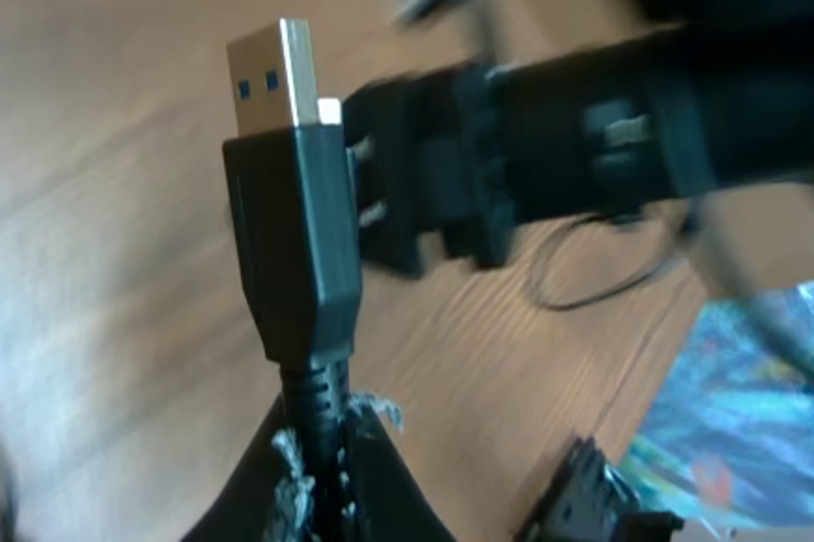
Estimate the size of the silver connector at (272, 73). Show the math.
True span ≈ 1.4 cm
Opposite edges: (266, 27), (280, 127)
Span in pixels = √((280 − 266)² + (127 − 27)²) = 101 px
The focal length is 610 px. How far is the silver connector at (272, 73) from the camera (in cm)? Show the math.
Depth = focal length × true span ÷ span in pixels = 610 × 1.4 ÷ 101 = 8.5 cm
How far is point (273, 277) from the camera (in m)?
0.087
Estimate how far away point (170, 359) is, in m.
0.438
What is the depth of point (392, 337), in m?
0.551
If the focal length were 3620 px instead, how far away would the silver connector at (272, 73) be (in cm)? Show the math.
Depth = focal length × true span ÷ span in pixels = 3620 × 1.4 ÷ 101 = 50.2 cm
